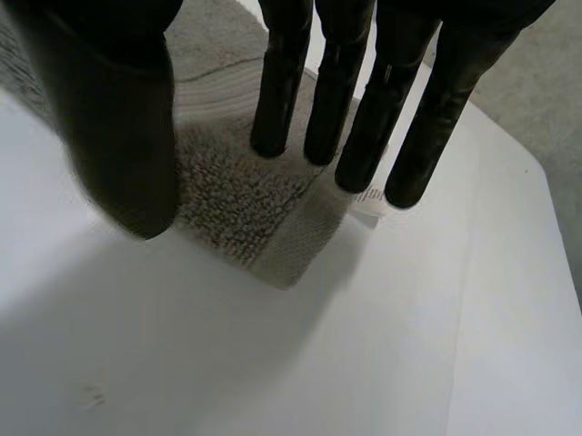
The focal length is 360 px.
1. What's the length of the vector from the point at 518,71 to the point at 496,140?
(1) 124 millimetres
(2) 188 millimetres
1
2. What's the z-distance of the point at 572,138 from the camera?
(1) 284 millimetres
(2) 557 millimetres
2
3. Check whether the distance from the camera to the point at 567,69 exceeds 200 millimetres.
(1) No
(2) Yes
2
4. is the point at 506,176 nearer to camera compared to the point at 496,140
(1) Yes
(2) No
1
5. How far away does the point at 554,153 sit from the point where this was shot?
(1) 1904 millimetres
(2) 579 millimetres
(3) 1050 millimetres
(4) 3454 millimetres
2
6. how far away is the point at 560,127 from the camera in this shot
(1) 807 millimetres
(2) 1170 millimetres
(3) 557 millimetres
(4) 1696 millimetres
3
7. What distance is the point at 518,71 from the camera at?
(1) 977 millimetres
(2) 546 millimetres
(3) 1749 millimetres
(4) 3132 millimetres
2
